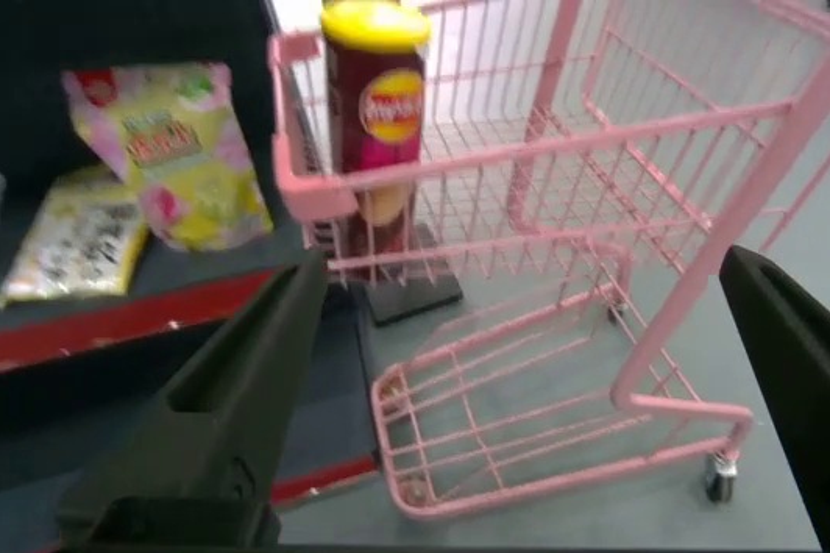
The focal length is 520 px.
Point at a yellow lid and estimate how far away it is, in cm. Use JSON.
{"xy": [378, 25], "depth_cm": 30.3}
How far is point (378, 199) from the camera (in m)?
0.37
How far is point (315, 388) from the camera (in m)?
0.92
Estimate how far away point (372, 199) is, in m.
0.37
